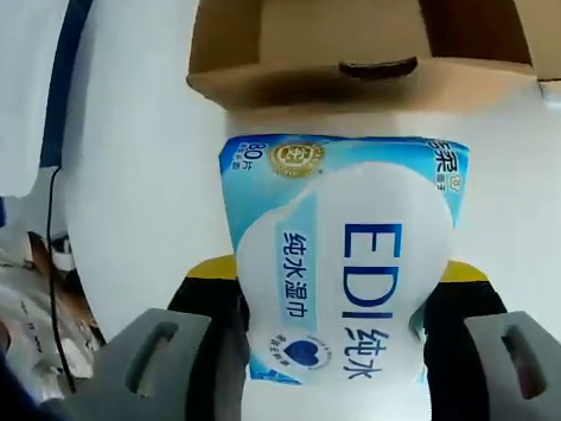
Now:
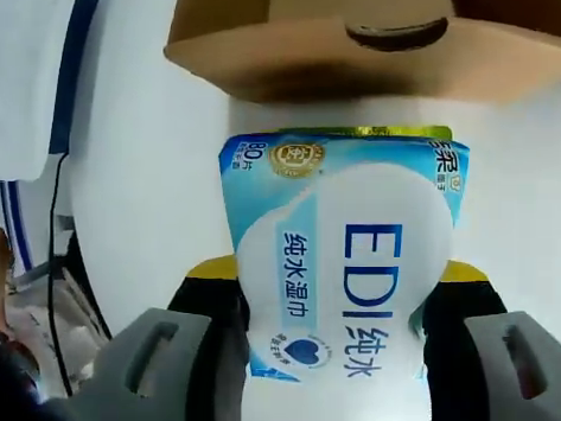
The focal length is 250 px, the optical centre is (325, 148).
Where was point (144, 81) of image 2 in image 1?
[141, 99]
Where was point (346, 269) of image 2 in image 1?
moved
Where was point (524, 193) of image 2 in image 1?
[495, 189]
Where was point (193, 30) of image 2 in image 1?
[207, 60]
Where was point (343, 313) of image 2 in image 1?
moved
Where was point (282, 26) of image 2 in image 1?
[294, 66]
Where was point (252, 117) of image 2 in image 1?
[249, 133]
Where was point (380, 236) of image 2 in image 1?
moved
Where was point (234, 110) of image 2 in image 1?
[232, 127]
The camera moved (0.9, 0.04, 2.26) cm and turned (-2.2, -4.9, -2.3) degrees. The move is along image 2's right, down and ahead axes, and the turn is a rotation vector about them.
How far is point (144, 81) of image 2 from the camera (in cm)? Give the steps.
In image 1: (141, 99)
Lens distortion: too large to triangulate
Depth ≈ 17.8 cm
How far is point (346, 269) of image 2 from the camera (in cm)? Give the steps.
In image 1: it moved, so can't triangulate
Depth ≈ 6.8 cm
